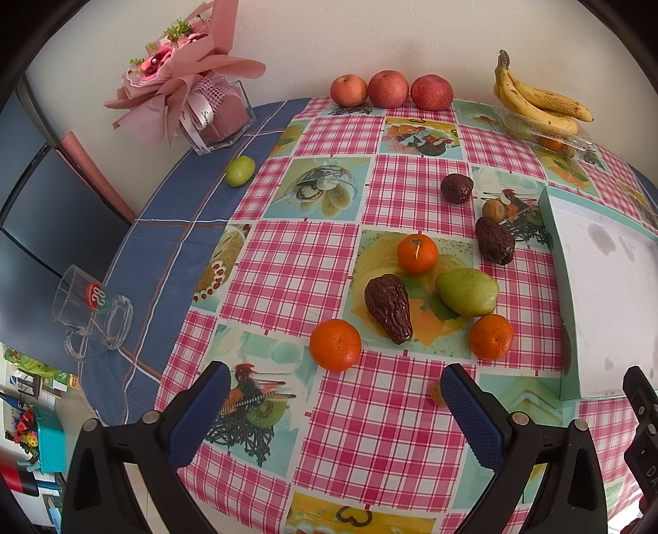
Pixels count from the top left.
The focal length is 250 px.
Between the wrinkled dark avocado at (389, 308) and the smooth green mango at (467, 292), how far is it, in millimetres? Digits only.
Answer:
61
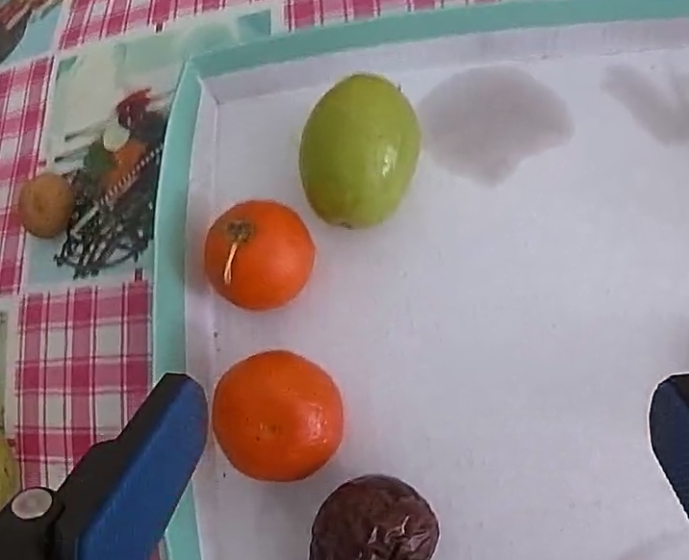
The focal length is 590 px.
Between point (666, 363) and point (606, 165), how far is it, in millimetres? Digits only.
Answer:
75
